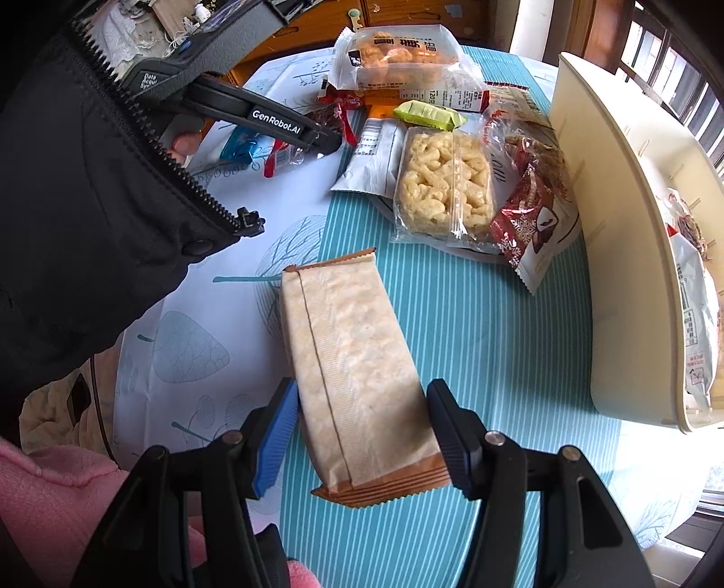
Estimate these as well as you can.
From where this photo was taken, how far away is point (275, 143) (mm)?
214 mm
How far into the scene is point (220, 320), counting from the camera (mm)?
181 mm
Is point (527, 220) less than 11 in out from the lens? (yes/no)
Yes
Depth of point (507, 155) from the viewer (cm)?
16.1 cm
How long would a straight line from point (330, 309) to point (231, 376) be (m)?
0.095 m
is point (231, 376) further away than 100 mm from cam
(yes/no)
Yes
